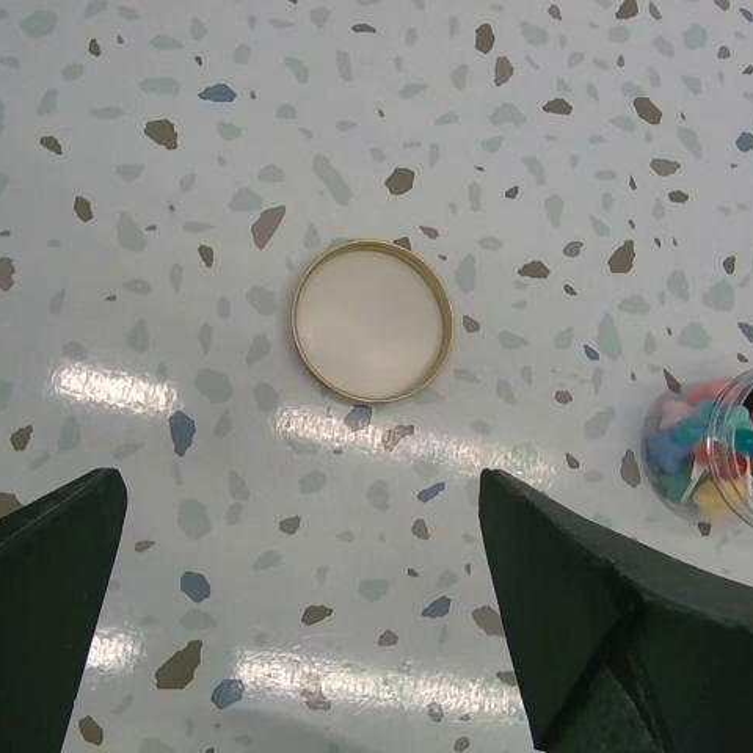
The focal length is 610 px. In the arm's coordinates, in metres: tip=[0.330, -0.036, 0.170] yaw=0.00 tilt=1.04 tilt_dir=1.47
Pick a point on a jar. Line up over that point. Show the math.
Jar: at (733, 447)
Where the gripper would land: (262, 490)
Gap right in the image ≈ 0.235 m
Gap up in the image ≈ 0.020 m
Image right, in the arm's axes = (cos(yaw), sin(yaw)) = (cos(0.00), sin(0.00)) = (1.000, 0.000)
Image up, in the arm's axes = (-sin(yaw), cos(yaw)) = (0.000, 1.000)
Move = gap right × image right + gap up × image up = 0.235 × (1.000, 0.000) + 0.020 × (0.000, 1.000) = (0.235, 0.020) m
Target = tip + move = (0.330, -0.036) + (0.235, 0.020) = (0.565, -0.016) m
Length of the move = √(0.235² + 0.020²) = 0.236 m
Already lined up (within 0.02 m)? 0.236 ≥ 0.02, so no
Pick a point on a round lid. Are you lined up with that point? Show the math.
Round lid: at (371, 309)
Where the gripper would land: (262, 490)
Gap right in the image ≈ 0.055 m
Gap up in the image ≈ 0.094 m
Image right, in the arm's axes = (cos(yaw), sin(yaw)) = (cos(0.00), sin(0.00)) = (1.000, 0.000)
Image up, in the arm's axes = (-sin(yaw), cos(yaw)) = (0.000, 1.000)
Move = gap right × image right + gap up × image up = 0.055 × (1.000, 0.000) + 0.094 × (0.000, 1.000) = (0.055, 0.094) m
Target = tip + move = (0.330, -0.036) + (0.055, 0.094) = (0.385, 0.058) m
Length of the move = √(0.055² + 0.094²) = 0.109 m
Lined up (within 0.02 m)? 0.109 ≥ 0.02, so no
